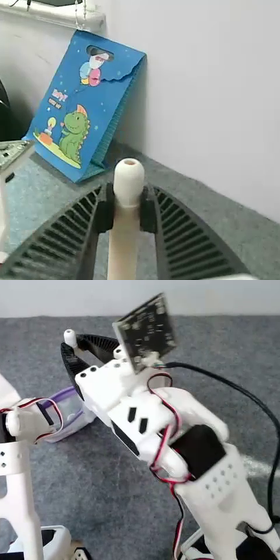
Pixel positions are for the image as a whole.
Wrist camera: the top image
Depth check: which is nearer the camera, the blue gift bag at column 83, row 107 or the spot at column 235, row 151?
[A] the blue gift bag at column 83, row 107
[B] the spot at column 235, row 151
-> B
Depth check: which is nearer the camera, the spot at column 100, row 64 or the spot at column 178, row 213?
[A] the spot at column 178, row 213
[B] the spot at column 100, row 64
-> A
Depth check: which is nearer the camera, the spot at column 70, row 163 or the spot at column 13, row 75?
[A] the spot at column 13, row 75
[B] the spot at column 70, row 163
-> B
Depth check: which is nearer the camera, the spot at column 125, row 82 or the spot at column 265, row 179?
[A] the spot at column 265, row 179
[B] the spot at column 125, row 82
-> A
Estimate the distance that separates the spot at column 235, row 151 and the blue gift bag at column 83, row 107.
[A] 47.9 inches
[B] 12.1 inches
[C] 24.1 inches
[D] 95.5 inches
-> B
